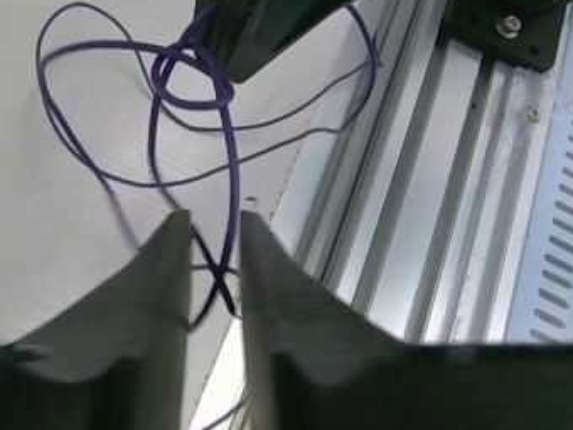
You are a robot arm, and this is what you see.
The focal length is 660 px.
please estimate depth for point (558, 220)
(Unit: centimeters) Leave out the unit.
37.5
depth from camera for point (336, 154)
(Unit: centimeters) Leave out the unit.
34.5
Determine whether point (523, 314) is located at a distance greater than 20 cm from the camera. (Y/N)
Y
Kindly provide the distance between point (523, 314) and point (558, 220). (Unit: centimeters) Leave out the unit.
6.0
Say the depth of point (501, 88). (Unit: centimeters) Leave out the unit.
39.1
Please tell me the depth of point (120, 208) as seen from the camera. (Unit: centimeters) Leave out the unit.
29.8
